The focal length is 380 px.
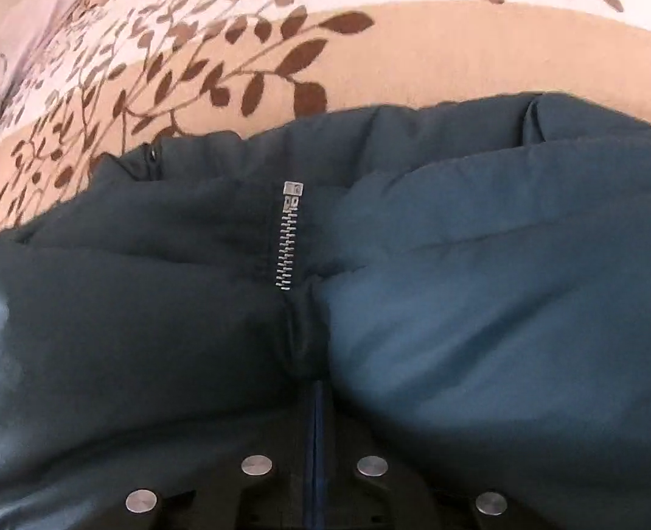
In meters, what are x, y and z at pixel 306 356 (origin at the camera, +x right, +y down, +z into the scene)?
(-0.006, 0.027, 0.110)

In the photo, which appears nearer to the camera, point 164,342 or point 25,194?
point 164,342

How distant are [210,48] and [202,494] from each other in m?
0.258

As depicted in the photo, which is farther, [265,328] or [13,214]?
[13,214]

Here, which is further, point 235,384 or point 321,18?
point 321,18

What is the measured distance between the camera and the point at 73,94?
0.280 metres

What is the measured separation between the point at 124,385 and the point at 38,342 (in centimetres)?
3.4

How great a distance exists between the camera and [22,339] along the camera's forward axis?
0.091m

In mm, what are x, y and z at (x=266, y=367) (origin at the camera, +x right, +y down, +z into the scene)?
(-18, 30, 108)

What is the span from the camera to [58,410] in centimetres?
8.7

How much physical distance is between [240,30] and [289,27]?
1.61 inches

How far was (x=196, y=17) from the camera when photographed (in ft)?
0.807

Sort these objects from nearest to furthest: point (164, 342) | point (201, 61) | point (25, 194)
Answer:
1. point (164, 342)
2. point (201, 61)
3. point (25, 194)

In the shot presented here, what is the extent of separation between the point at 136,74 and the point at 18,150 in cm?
20.0

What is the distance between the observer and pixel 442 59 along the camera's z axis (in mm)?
161

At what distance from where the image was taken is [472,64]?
0.155 meters

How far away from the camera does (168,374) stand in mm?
97

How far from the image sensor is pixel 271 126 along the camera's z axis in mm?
178

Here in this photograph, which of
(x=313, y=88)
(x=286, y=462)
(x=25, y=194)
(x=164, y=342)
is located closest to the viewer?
(x=286, y=462)

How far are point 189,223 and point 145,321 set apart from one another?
0.036 meters

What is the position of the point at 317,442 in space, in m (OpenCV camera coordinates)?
(-0.002, 0.042, 0.083)

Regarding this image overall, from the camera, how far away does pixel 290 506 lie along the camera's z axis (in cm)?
6.4

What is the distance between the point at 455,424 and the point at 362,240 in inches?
2.27
